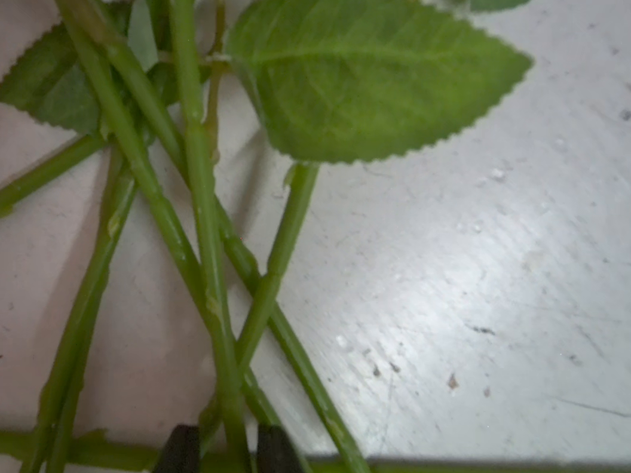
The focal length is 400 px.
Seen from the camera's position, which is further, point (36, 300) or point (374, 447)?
point (374, 447)

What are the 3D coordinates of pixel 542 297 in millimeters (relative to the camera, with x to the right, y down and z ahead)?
(56, 14, 119)

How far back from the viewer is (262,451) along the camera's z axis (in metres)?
0.088

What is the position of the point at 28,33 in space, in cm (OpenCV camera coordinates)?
(-7.0, -4.7, 8.4)

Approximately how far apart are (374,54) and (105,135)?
0.062 metres

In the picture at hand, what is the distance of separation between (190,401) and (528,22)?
12.2 centimetres

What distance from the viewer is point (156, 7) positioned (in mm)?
87

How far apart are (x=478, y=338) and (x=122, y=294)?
0.094m

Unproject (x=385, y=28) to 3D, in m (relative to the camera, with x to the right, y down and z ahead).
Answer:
(0.012, -0.035, 0.075)

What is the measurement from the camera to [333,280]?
10.8 centimetres

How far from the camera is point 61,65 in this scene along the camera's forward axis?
8.2 cm

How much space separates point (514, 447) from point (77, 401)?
11.8cm

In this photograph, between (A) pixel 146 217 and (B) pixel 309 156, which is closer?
(B) pixel 309 156

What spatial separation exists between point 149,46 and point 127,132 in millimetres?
19

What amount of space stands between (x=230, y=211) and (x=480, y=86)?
2.27 inches

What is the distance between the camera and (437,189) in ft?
0.359

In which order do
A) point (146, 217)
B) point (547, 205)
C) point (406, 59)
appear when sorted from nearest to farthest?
point (406, 59)
point (146, 217)
point (547, 205)

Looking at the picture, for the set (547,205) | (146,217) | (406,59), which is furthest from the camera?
(547,205)

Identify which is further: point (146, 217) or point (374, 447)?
point (374, 447)

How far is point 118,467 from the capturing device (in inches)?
3.94

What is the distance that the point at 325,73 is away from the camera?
0.244 feet

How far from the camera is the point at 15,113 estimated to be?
0.085 meters

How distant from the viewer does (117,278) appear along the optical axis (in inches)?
3.79
